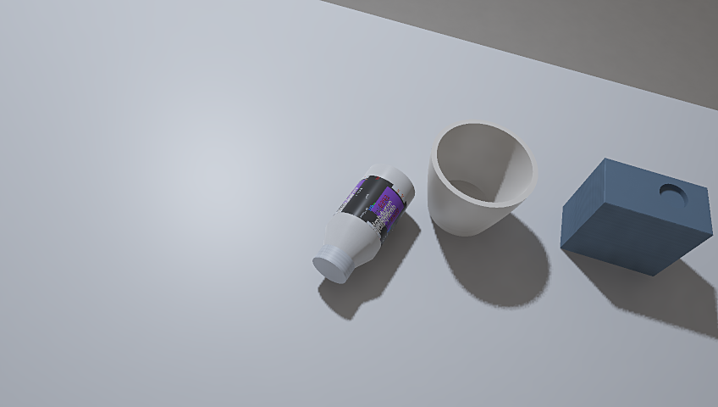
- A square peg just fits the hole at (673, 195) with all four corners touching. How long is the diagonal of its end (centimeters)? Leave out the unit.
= 2.3
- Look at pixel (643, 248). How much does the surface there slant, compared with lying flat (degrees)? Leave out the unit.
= 90
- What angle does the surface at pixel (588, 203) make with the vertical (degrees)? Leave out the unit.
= 0
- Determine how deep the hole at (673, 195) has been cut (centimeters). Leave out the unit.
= 0.5
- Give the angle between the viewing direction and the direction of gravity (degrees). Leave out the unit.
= 33
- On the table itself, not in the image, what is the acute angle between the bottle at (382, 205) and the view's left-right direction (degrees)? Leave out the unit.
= 59
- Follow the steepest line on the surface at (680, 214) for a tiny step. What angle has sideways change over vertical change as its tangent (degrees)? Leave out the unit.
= 90
